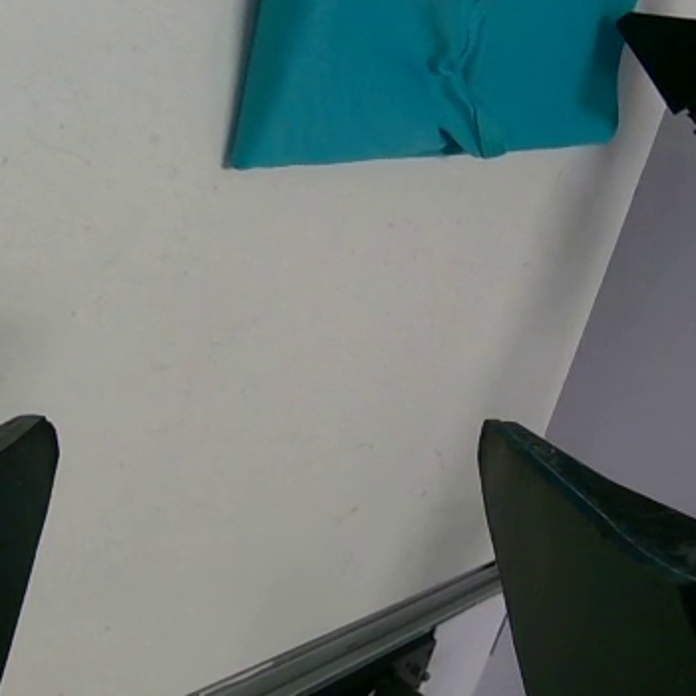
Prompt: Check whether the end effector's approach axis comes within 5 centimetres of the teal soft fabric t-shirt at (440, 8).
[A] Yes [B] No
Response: B

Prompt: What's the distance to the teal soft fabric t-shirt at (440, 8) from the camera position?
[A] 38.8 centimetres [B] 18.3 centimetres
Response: A

